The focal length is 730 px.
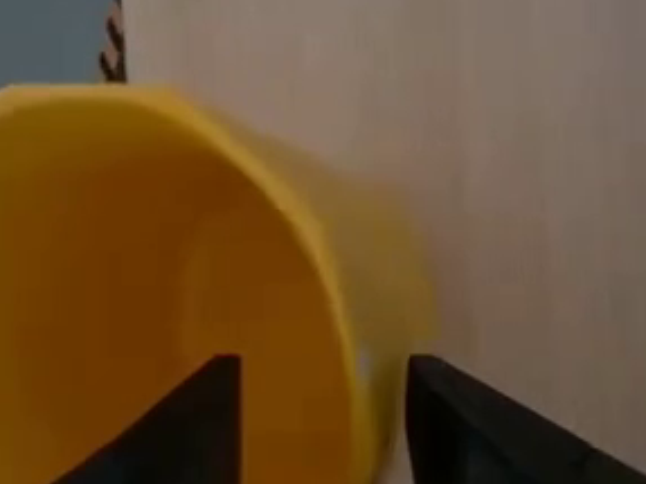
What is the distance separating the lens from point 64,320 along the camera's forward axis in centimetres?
14.8

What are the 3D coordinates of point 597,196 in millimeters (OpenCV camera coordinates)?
(61, -10, 167)

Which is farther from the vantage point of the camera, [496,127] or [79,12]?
[79,12]

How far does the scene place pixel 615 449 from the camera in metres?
0.17

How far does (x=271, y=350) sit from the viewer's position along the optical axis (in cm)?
16.9

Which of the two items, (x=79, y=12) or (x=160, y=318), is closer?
(x=160, y=318)

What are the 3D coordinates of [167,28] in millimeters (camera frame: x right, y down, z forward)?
(-43, -58, 199)

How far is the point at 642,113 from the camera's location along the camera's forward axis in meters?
0.16

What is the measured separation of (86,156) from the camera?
0.13m

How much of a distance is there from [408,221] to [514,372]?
4.4 cm

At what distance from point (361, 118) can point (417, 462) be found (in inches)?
4.04

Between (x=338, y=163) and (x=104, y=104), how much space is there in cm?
8.6

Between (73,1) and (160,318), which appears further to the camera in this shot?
(73,1)

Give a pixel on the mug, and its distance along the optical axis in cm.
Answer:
(64, 305), 14.7 cm

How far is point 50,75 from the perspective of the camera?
4.546 feet

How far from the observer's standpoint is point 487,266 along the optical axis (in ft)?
0.58

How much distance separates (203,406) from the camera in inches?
3.31

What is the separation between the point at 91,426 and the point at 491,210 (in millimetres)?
103
